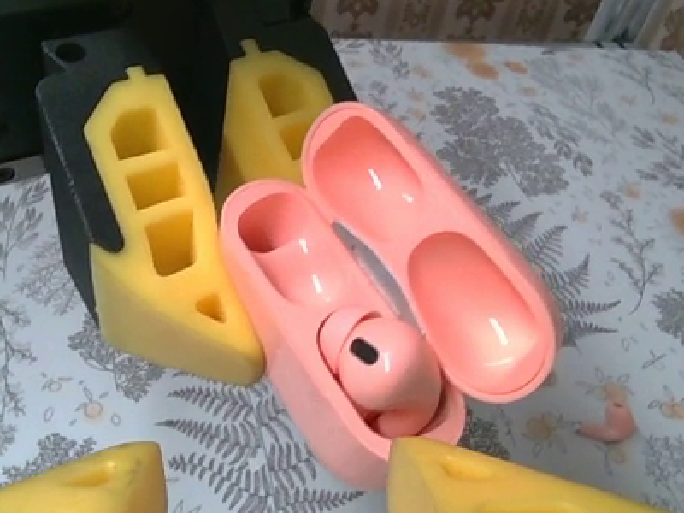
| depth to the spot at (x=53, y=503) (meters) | 0.07 |
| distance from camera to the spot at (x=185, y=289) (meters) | 0.12 |
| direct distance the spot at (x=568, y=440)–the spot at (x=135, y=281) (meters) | 0.33 |
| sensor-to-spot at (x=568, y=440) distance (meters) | 0.39 |
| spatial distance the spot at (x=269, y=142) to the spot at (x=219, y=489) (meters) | 0.24 |
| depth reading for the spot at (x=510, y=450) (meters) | 0.38 |
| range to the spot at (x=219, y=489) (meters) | 0.33 |
